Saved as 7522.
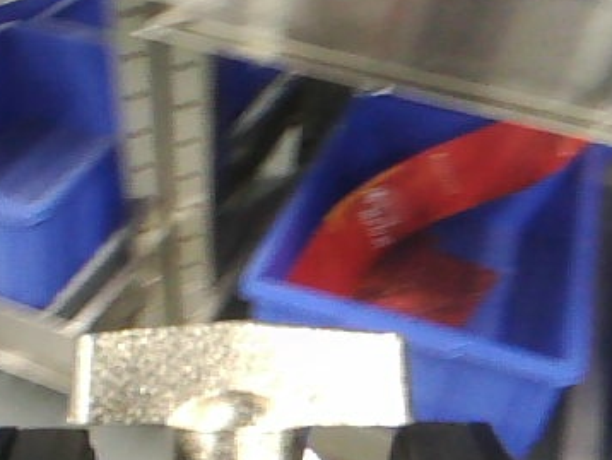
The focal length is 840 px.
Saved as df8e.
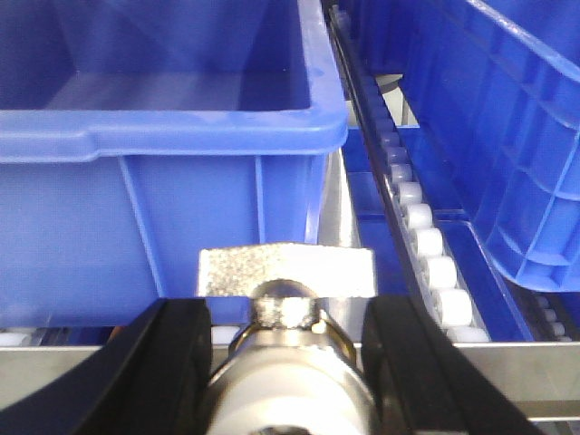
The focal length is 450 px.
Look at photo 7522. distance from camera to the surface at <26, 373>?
1.056 m
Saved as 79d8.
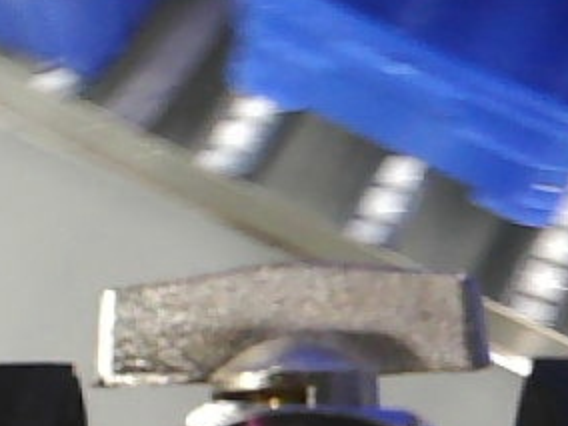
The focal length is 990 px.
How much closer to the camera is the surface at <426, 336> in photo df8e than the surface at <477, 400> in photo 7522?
0.780 m
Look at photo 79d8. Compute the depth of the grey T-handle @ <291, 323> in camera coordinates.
0.126 m
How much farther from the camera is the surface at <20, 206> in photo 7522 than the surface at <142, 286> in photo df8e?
0.660 m
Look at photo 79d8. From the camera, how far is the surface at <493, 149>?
0.800 m
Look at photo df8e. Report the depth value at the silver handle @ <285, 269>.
0.110 m
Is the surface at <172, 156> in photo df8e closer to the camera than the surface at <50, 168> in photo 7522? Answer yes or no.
yes
